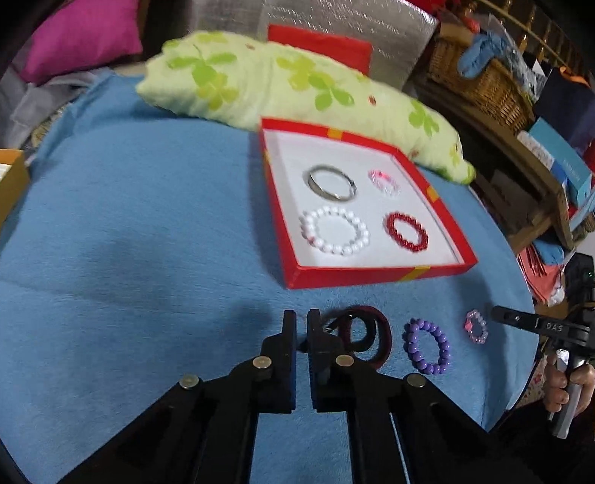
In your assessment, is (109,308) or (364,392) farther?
(109,308)

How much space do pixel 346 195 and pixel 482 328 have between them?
0.250 metres

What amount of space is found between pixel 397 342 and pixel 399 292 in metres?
0.053

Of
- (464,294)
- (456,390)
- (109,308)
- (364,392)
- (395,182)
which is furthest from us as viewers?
(395,182)

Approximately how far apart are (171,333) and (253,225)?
0.119m

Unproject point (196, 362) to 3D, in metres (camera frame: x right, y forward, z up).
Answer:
(-0.066, 0.125, -0.077)

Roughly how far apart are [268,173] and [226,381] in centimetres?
20.3

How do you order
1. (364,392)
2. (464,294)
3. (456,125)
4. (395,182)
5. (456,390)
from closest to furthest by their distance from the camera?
(364,392) → (456,390) → (464,294) → (395,182) → (456,125)

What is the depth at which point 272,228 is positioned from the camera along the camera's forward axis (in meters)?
0.217

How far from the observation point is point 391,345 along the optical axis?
167 mm

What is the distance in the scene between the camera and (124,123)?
0.280 metres

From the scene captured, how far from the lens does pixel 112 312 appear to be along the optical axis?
12.3 centimetres

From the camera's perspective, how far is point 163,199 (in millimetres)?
201

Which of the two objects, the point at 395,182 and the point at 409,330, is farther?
the point at 395,182

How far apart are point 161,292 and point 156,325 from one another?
0.026m

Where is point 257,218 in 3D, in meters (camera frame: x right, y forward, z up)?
(-0.039, 0.220, 0.023)

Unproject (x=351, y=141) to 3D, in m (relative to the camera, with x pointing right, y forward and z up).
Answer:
(0.093, 0.373, 0.176)

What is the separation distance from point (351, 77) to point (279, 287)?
1.399 feet

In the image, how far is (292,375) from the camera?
0.075 meters

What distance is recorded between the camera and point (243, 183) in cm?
24.8

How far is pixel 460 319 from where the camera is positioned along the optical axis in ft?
0.693

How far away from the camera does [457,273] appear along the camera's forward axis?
0.832ft

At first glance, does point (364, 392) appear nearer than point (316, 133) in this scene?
Yes
